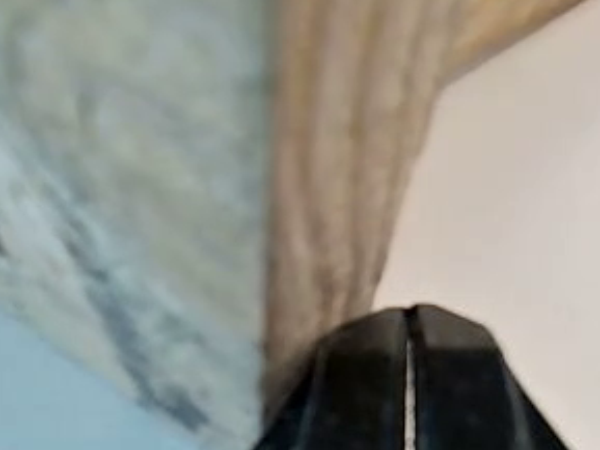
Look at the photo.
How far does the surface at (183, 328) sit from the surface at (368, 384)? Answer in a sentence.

A straight line from the surface at (368, 384) to the surface at (183, 328) would be 2.3 centimeters long.

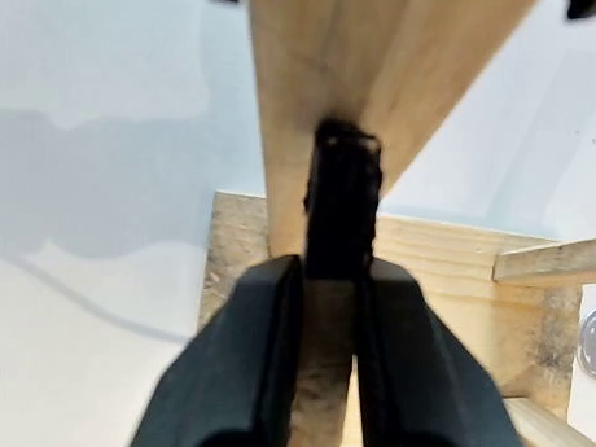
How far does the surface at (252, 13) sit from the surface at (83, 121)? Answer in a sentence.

A straight line from the surface at (83, 121) to the surface at (252, 13) would be 17.8 centimeters long.

